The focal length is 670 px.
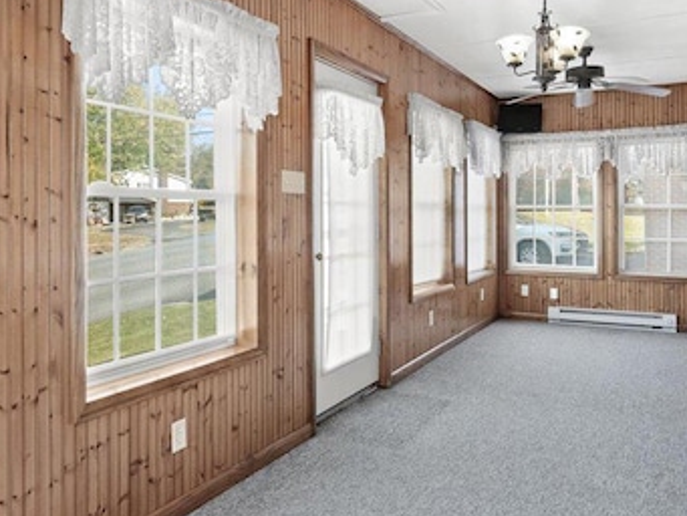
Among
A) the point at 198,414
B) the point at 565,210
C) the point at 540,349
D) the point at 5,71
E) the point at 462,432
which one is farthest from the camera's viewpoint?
the point at 565,210

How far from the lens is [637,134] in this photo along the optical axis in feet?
24.0

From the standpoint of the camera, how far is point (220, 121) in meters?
3.29

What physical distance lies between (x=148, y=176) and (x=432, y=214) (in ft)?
12.0

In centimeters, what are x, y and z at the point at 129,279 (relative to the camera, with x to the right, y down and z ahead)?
(-88, 9, 274)

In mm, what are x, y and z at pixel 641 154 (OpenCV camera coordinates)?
(3226, -1118, 7329)

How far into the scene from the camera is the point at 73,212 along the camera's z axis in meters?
2.34

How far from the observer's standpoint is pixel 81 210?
2.38m

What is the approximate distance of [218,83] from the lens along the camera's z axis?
9.56 feet

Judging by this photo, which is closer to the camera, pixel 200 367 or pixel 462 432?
pixel 200 367

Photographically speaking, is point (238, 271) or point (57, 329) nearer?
point (57, 329)

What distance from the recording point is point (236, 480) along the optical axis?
3.18 metres

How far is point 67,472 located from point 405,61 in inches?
161

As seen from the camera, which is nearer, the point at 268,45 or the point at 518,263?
the point at 268,45

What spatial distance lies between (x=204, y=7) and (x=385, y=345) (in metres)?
2.82

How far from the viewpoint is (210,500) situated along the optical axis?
2.97 meters

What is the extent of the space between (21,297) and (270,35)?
6.10ft

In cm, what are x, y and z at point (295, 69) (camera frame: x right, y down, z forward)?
(-27, -105, 375)

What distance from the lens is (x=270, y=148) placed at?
3492 millimetres

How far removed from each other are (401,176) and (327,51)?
1.40m

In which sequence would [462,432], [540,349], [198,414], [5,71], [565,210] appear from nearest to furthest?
[5,71]
[198,414]
[462,432]
[540,349]
[565,210]

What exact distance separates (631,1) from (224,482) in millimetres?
3956

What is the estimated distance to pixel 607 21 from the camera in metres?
4.95
